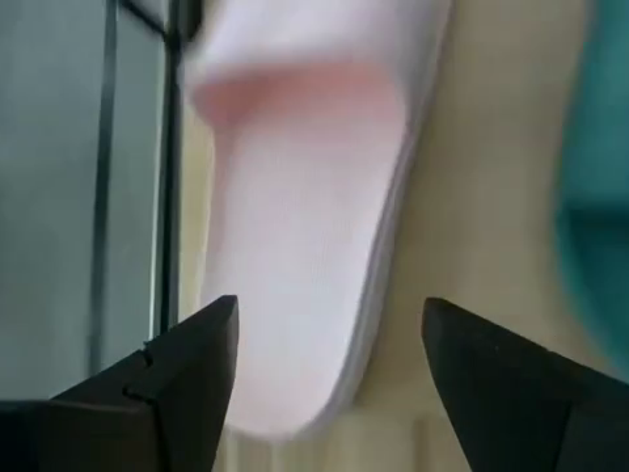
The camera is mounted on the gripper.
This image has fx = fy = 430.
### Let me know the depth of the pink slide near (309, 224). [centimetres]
21.9 cm

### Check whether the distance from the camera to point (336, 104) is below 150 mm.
No

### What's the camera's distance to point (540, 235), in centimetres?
17.4 cm

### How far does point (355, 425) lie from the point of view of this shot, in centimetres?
24.3 cm

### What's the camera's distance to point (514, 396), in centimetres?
7.1 cm

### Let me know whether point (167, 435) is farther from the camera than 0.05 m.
Yes

